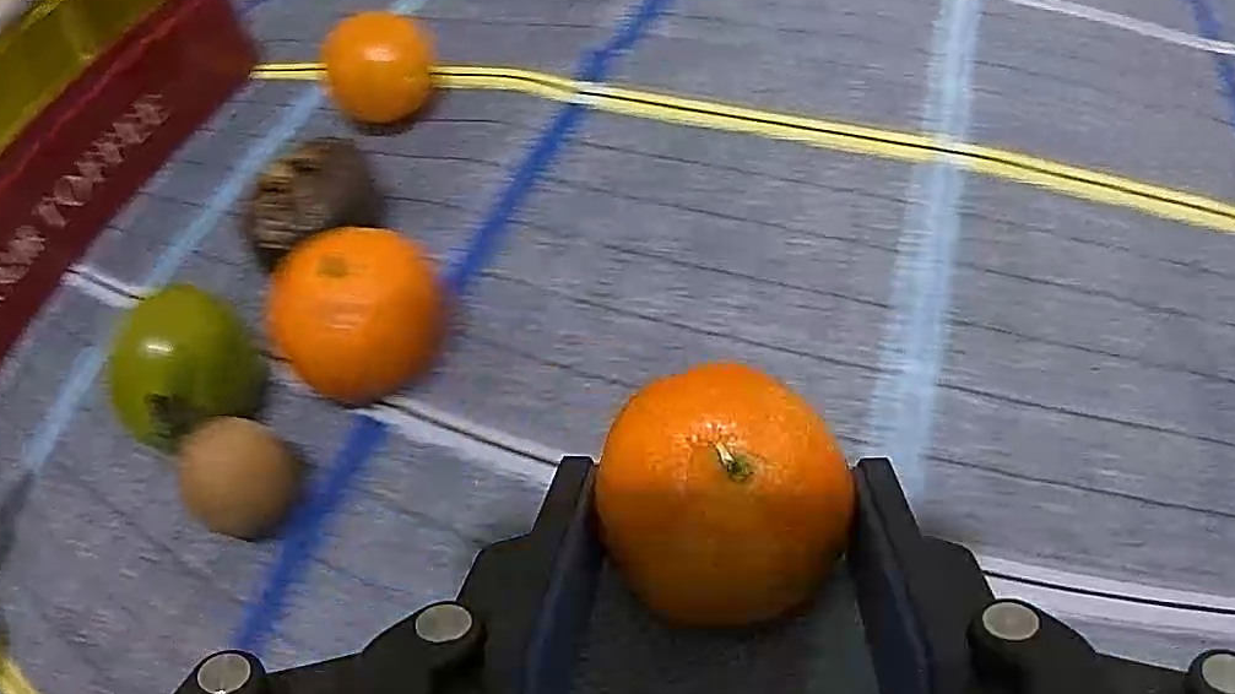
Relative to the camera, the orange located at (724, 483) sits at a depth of 10.0 cm.
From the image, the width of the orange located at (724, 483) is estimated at 3.7 cm.
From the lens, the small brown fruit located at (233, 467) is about 11.4 cm away.
